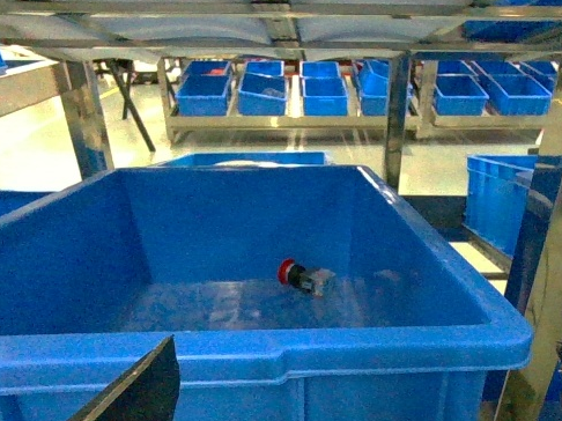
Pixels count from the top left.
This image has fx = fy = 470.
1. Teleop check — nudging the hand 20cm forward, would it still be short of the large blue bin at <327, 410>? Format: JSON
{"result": false}
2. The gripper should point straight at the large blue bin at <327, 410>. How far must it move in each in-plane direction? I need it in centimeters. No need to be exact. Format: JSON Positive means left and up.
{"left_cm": 1, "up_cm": -10}
